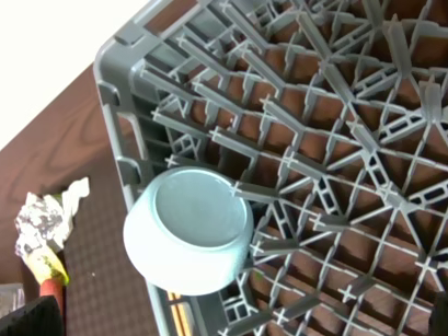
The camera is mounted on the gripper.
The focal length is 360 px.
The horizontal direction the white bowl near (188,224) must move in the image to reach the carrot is left.
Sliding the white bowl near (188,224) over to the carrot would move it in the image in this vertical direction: down.
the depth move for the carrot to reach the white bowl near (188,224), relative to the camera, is closer
